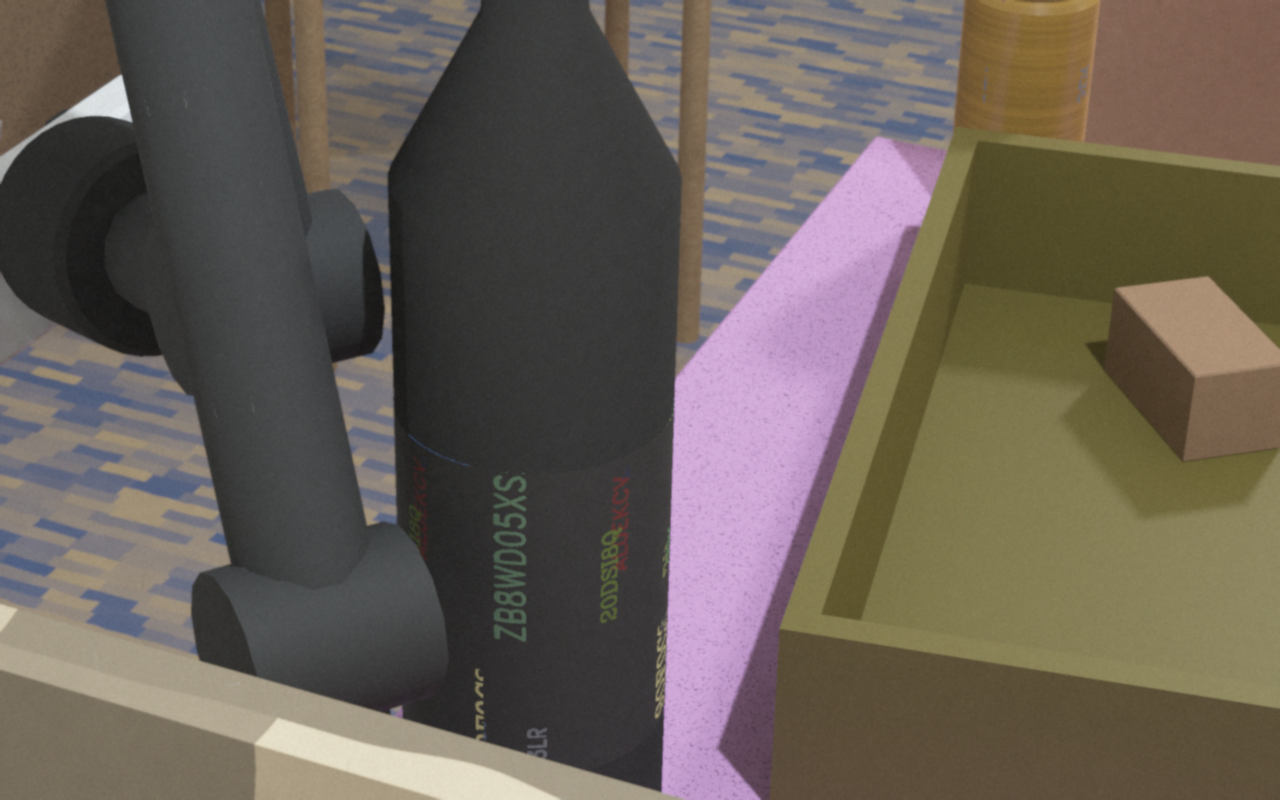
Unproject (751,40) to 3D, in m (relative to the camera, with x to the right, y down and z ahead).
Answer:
(0.144, -0.465, 3.573)

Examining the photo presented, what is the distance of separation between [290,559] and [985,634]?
1.086 ft

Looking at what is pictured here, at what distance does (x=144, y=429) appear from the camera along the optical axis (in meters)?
2.715

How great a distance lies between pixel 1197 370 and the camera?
3.650 feet

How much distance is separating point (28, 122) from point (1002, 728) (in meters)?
2.342

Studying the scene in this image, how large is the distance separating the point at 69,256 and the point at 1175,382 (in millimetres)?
468

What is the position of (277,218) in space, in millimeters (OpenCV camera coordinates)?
(-102, -51, 780)

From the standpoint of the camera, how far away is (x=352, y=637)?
0.786m

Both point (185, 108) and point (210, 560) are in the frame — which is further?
point (210, 560)

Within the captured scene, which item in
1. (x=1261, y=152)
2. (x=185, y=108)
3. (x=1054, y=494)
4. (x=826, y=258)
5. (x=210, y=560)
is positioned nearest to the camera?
(x=185, y=108)

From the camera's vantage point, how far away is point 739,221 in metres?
3.129

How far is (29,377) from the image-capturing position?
2.796 m

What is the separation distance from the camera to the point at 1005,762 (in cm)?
90.4

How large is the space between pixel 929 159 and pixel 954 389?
232 mm

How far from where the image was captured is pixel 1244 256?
3.998 feet

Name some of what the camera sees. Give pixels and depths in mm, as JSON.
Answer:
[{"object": "box", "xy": [1195, 368], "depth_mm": 1114}]

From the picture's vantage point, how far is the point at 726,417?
1158 millimetres

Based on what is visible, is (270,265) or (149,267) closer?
(270,265)
